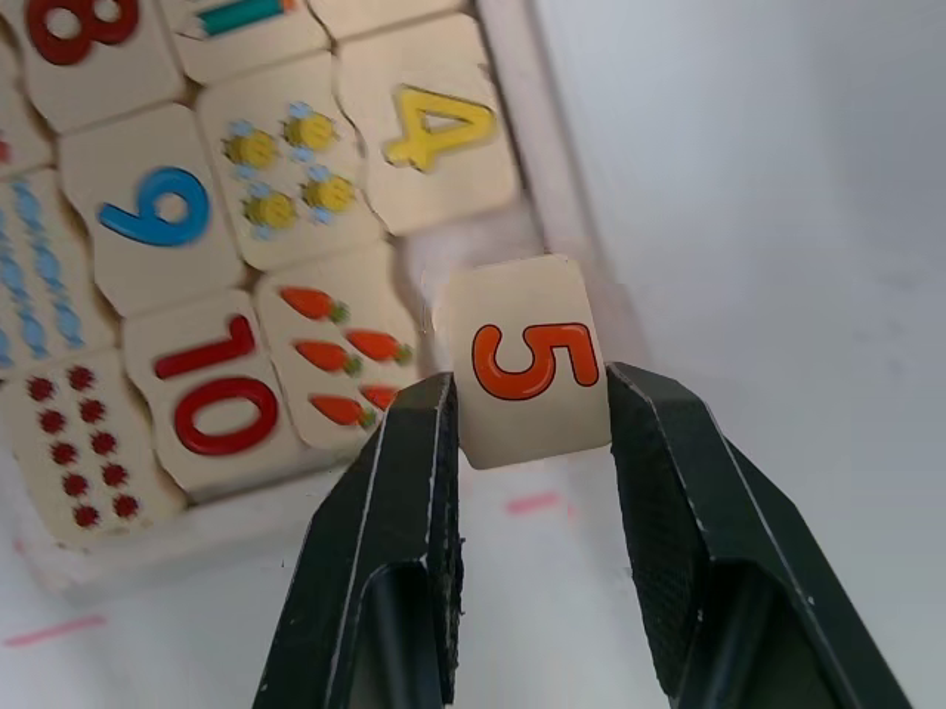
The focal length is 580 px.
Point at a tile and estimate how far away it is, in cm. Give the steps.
Position in the image: (139, 183)
Opposite edges: (119, 121), (177, 302)
Size in the image = √((177 − 119)² + (302 − 121)²) = 190 px
Actual size ≈ 3.5 cm
Distance = focal length × actual size ÷ size in the image = 580 × 3.5 ÷ 190 = 10.7 cm
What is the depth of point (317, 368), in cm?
11.3
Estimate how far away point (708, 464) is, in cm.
6.9
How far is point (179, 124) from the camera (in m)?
0.11
